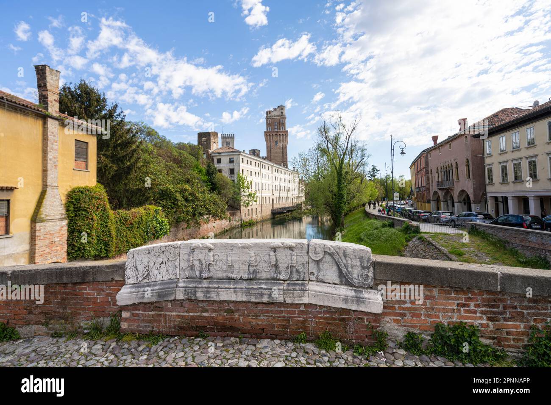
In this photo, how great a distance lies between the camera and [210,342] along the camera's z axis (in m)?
3.55

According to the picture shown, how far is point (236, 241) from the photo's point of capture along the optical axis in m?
3.89

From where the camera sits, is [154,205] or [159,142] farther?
[159,142]

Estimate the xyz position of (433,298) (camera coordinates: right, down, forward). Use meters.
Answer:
(1.99, 1.21, 3.31)

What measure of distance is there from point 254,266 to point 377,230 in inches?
649

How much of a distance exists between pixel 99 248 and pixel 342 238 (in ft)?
57.7

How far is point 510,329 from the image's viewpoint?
3.14m

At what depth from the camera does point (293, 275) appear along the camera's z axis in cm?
363

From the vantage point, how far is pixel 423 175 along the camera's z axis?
44219 mm

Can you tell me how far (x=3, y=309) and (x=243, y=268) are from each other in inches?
156

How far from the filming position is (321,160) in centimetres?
2988

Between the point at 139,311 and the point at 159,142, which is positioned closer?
the point at 139,311

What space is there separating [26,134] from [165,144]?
31211 millimetres

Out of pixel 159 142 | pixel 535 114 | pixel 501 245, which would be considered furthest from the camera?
pixel 159 142

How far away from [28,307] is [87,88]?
24262mm

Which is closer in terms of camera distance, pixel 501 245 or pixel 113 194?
pixel 501 245

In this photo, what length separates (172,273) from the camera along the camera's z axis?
12.7 feet

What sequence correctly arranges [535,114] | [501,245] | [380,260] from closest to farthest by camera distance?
[380,260]
[501,245]
[535,114]

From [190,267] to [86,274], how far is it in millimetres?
1613

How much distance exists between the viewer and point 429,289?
10.9 feet

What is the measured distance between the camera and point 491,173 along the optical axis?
2622 centimetres

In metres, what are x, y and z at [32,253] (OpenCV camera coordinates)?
(-11.04, 2.30, 11.88)
